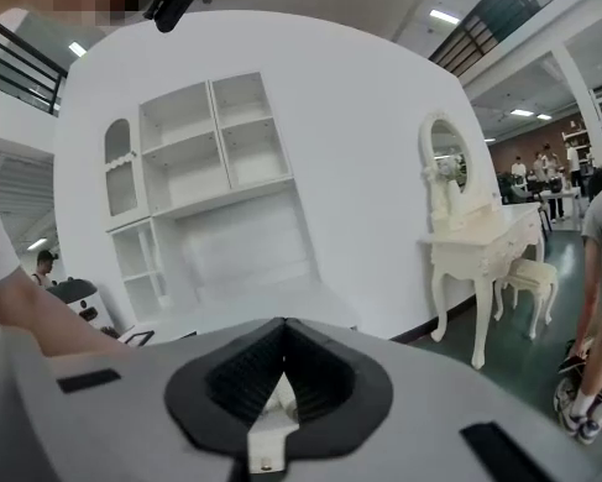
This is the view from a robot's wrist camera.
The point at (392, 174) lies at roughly 110.5 centimetres from the camera.
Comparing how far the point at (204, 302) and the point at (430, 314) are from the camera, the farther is the point at (430, 314).
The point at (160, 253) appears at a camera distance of 72.6 centimetres.
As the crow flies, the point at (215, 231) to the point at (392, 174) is 115.4 centimetres.
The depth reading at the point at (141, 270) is 86.3 centimetres.
